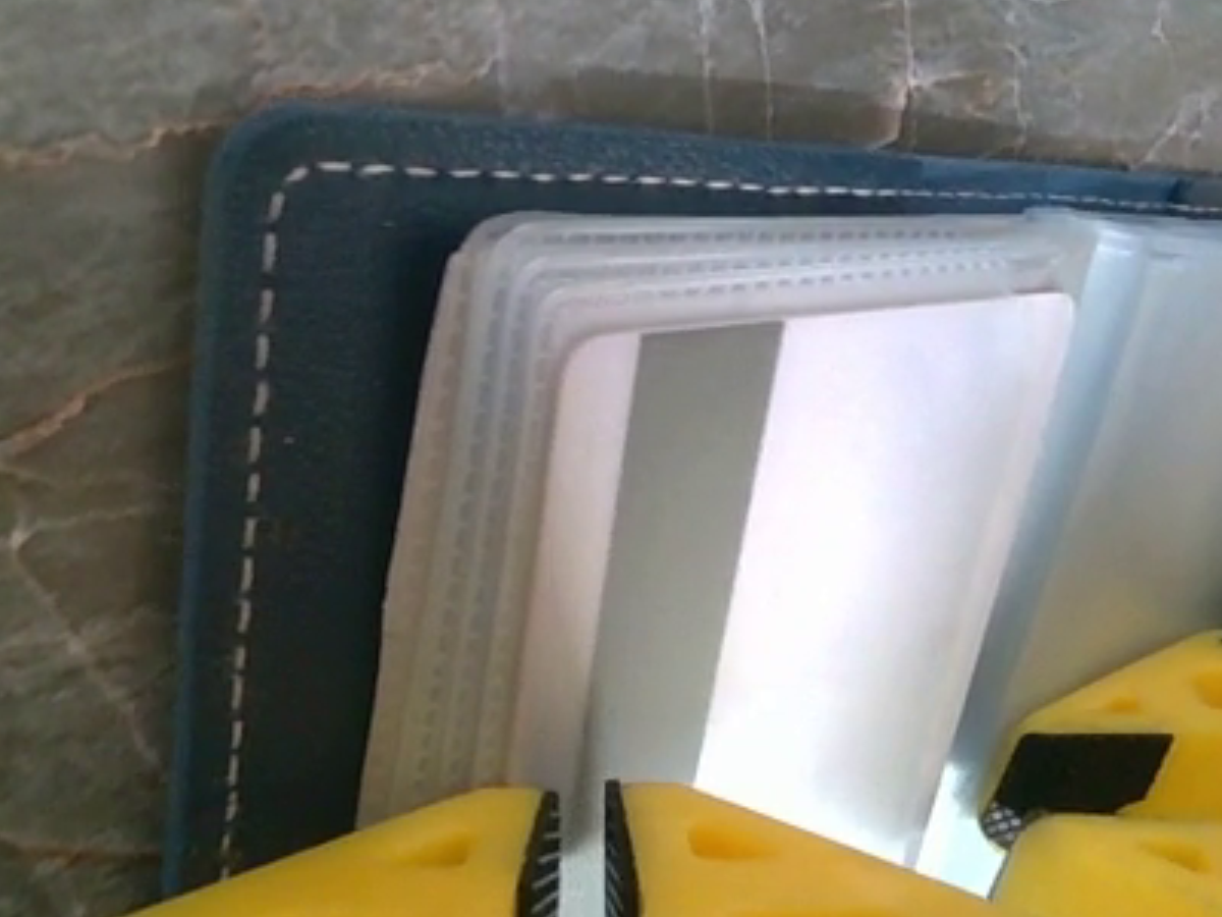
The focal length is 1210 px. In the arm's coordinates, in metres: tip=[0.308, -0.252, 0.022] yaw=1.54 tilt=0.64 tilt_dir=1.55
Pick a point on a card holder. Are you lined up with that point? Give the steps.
Card holder: at (340, 209)
Where the gripper would land, going straight down: (570, 835)
Error right in the image ≈ -0.012 m
Error up in the image ≈ 0.051 m
Image right, in the arm's axes = (cos(yaw), sin(yaw)) = (cos(1.54), sin(1.54)) = (0.031, 1.000)
Image up, in the arm's axes = (-sin(yaw), cos(yaw)) = (-1.000, 0.031)
Move = error right · image right + error up · image up = -0.012 · (0.031, 1.000) + 0.051 · (-1.000, 0.031) = (-0.051, -0.010) m
New position = tip + move = (0.308, -0.252) + (-0.051, -0.010) = (0.257, -0.262) m
Length of the move = √((-0.051)² + (-0.010)²) = 0.052 m
Lined up (within 0.02 m)? 0.052 ≥ 0.02, so no
